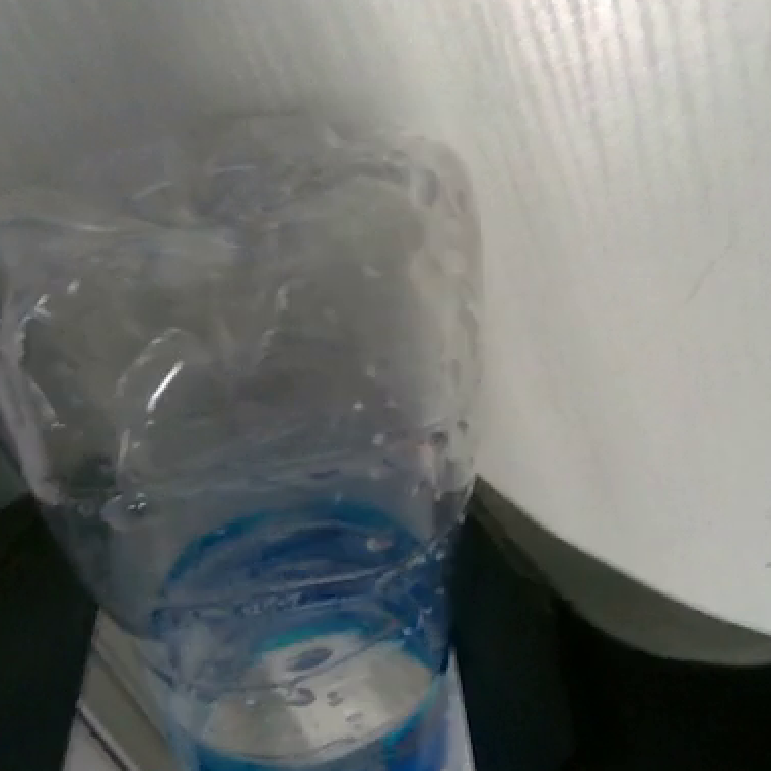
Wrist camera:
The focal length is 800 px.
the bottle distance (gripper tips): 41 millimeters
